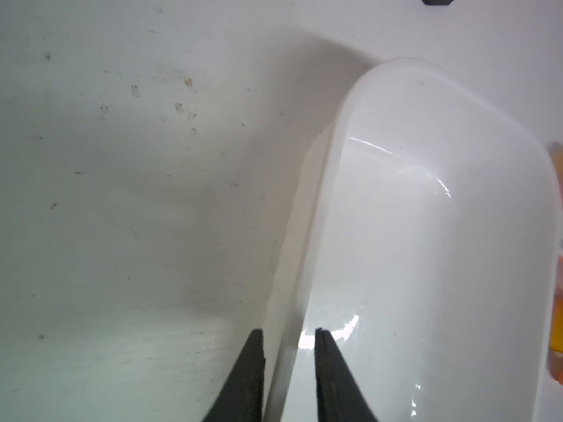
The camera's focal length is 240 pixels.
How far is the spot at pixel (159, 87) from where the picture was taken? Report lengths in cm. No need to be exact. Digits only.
13

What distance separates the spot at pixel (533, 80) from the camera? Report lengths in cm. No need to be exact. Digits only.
23

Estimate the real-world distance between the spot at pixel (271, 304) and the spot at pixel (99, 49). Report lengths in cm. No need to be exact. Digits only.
16

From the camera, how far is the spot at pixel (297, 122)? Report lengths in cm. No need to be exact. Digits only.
15

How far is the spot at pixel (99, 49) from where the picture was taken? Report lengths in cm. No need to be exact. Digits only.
12

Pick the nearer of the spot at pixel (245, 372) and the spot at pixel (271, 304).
spot at pixel (245, 372)

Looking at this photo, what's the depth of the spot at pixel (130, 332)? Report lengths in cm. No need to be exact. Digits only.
13

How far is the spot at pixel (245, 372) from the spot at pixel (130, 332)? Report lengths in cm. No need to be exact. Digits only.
9

